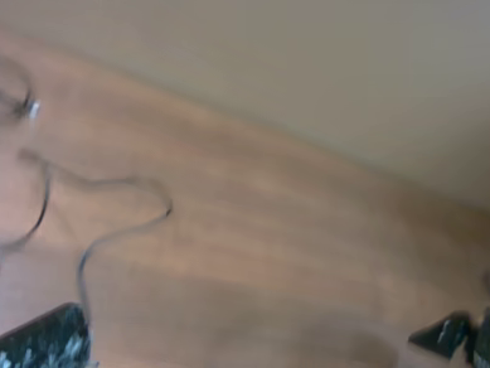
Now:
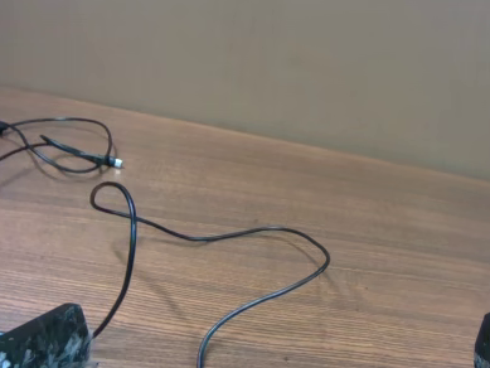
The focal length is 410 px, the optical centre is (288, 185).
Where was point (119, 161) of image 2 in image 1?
[35, 106]
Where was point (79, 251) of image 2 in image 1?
[6, 183]
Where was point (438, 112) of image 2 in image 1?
[298, 99]
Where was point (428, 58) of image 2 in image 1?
[295, 61]
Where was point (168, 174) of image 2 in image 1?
[75, 122]
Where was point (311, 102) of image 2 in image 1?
[202, 72]
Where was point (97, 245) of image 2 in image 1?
[19, 180]
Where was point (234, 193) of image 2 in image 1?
[124, 145]
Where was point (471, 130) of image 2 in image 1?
[321, 116]
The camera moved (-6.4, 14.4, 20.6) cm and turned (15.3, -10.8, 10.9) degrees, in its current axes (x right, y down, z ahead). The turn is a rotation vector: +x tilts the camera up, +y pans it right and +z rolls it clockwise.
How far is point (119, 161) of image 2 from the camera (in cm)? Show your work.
In image 1: (35, 106)
Lens distortion: small
Corrected for the turn = (35, 106) rotated by (-15.3, 10.8, -10.9) degrees = (132, 256)
Disparity in y = 256 - 161 = 95 px
Pixels from centre = 256 - 185 = 71 px
Depth = (focal length * move down - pixels from centre * move ahead) / disparity = (410 * 14.4 - 71 * 20.6) / 95 = (5904 - 1462.6) / 95 = 4441.4 / 95 = 46.8 cm
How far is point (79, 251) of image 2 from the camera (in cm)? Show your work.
In image 1: (6, 183)
Lens distortion: small
Corrected for the turn = (6, 183) rotated by (-15.3, 10.8, -10.9) degrees = (112, 334)
Disparity in y = 334 - 251 = 83 px
Pixels from centre = 334 - 185 = 149 px
Depth = (focal length * move down - pixels from centre * move ahead) / disparity = (410 * 14.4 - 149 * 20.6) / 83 = (5904 - 3069.4) / 83 = 2834.6 / 83 = 34.2 cm
